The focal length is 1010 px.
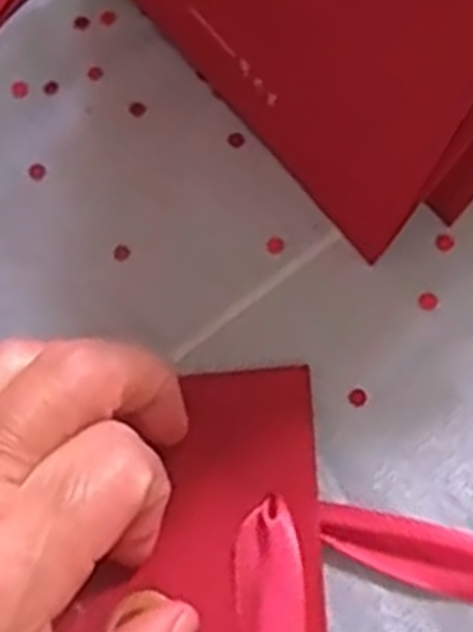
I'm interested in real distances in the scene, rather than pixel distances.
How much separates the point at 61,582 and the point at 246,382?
3.04 inches

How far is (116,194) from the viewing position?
30.9 centimetres

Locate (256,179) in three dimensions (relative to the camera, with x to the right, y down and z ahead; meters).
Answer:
(0.006, -0.042, 0.306)

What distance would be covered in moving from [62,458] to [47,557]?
2.2 cm

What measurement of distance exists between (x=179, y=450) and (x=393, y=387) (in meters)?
0.061

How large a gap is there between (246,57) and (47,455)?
0.415 ft

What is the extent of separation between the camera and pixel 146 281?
30.0 centimetres

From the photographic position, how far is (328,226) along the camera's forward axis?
300 mm

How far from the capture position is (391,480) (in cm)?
27.4

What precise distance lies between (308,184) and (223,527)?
0.100 meters

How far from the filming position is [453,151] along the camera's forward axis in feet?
0.836

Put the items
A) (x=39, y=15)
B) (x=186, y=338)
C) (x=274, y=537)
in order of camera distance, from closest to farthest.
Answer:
(x=274, y=537) < (x=186, y=338) < (x=39, y=15)

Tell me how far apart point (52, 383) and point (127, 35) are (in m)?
0.136

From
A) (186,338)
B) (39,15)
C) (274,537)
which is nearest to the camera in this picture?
(274,537)

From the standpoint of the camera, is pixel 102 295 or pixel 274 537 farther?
pixel 102 295

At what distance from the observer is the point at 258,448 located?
277mm

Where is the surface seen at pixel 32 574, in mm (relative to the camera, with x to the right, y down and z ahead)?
(-43, 55, 228)

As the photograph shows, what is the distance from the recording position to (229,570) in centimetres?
26.9

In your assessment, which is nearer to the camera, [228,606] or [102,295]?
[228,606]

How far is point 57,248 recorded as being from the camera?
0.999 ft

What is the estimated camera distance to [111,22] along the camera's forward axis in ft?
1.075

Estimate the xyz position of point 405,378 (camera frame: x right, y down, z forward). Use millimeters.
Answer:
(47, 17, 284)

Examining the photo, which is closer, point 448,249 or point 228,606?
point 228,606
